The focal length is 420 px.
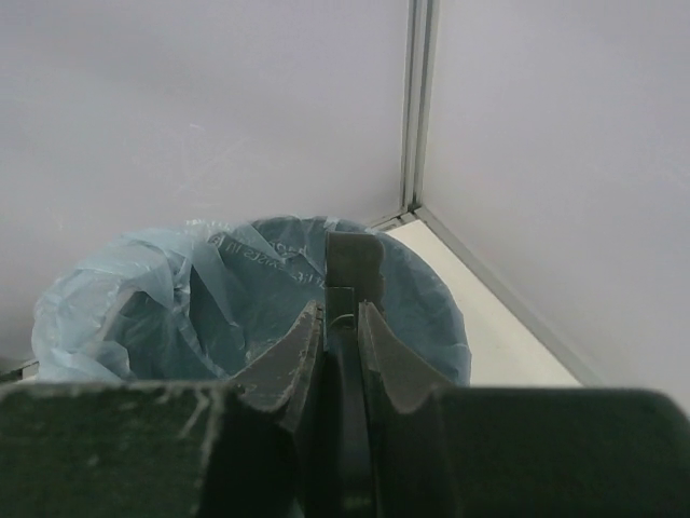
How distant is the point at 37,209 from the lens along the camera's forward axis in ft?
1.654

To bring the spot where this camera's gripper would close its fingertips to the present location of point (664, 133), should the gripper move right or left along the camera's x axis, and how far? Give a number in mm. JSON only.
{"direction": "right", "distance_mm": 274}

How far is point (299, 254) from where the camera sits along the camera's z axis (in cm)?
35.8

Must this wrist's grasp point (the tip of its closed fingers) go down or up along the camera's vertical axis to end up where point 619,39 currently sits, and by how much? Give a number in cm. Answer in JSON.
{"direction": "up", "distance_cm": 21.2}

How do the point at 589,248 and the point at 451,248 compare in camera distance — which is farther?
the point at 451,248

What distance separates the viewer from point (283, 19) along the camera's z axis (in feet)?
1.633

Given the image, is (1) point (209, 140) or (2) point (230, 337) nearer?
(2) point (230, 337)

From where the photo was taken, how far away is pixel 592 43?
38.5 cm

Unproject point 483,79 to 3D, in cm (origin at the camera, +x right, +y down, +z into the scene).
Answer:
(17.2, -23.0, 52.4)

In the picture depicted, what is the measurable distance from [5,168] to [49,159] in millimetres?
43

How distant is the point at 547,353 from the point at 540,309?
0.208 feet

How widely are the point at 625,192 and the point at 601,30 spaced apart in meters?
0.151

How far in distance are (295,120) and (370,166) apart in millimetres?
169

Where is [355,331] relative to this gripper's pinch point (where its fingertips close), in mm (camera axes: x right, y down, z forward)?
(4, 5, -11)

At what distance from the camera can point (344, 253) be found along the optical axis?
18.4 cm

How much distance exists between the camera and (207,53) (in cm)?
48.3

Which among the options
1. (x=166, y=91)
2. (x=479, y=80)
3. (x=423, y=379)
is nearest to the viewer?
(x=423, y=379)

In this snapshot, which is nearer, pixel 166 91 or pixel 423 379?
pixel 423 379

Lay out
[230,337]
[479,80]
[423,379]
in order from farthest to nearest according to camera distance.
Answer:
[479,80] > [230,337] > [423,379]

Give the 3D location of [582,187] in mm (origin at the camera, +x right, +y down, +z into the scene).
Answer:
(255, -81, 449)

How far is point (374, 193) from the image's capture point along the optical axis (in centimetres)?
76.0

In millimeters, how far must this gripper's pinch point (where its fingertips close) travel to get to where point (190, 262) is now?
201

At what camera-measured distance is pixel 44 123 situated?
452mm

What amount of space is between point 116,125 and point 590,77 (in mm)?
510

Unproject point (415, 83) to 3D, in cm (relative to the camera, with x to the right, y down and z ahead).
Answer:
(10.4, -26.9, 62.9)

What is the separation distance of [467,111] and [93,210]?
515 mm

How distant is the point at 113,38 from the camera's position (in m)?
0.433
